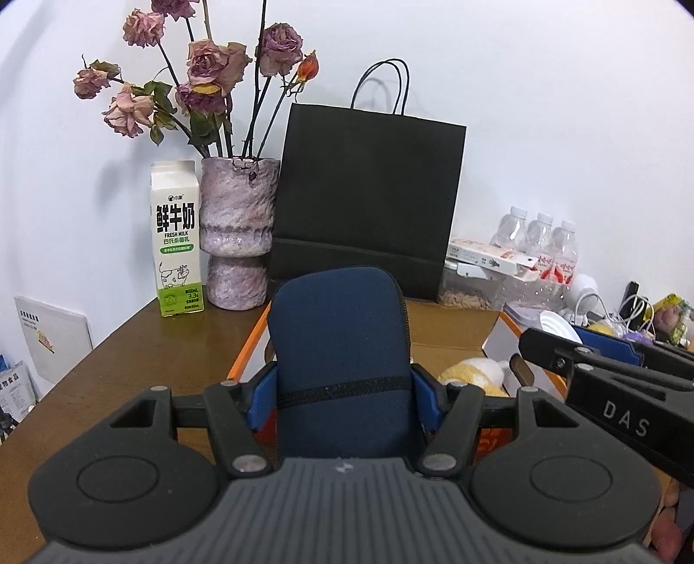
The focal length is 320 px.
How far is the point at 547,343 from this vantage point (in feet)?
0.47

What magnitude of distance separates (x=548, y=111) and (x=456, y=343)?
475 millimetres

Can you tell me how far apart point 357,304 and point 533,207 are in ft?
1.78

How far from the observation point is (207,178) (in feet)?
1.38

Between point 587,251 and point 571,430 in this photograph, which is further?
point 587,251

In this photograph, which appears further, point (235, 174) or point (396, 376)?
point (235, 174)

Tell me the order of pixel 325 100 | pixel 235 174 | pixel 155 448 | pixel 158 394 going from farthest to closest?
pixel 325 100, pixel 235 174, pixel 158 394, pixel 155 448

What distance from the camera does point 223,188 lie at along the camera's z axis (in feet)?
1.37

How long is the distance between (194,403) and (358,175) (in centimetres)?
39.5

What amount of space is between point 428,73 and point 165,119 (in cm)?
43.1

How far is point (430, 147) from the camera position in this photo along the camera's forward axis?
40.4 cm

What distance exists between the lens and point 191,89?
29.7cm

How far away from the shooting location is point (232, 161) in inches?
15.87

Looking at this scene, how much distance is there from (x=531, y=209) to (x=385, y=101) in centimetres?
33.7

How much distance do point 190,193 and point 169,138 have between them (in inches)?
8.59

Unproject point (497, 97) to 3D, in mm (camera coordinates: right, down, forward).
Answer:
(275, -344, 462)

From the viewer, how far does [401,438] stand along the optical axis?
120 millimetres

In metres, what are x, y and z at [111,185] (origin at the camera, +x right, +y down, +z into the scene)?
(-0.505, -0.223, 0.540)

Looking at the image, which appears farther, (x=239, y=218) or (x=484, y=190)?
(x=484, y=190)

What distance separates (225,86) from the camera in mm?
318

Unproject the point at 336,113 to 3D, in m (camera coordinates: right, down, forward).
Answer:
(-0.012, -0.245, 0.404)

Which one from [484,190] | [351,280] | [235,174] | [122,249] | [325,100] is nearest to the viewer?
[351,280]

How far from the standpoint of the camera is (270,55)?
30.3 cm
